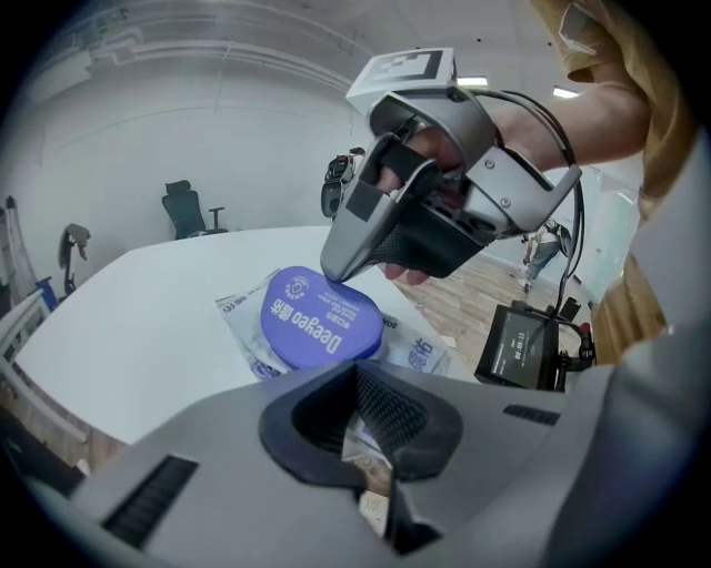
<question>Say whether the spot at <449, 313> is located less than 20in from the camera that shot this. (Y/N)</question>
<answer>N</answer>
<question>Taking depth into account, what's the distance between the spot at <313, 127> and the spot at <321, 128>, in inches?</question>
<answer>Estimated: 6.2in.</answer>
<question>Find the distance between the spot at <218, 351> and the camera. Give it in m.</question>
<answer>The depth is 0.131m.</answer>
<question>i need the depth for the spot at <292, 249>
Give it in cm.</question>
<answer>That's 37.4cm.</answer>
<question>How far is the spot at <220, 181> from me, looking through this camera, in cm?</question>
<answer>Around 166.7cm.</answer>
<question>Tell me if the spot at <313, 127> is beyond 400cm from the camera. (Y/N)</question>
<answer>N</answer>
